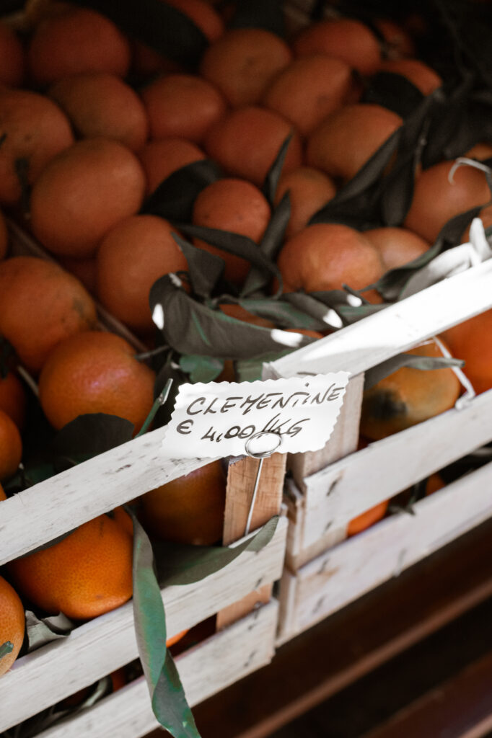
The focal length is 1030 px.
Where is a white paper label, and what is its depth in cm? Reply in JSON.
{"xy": [254, 416], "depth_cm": 45.9}
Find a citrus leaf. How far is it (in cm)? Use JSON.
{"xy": [210, 326], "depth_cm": 57.5}
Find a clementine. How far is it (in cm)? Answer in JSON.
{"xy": [80, 571], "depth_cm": 49.0}
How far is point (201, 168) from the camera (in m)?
0.713
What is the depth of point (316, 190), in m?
0.708
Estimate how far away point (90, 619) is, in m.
0.507
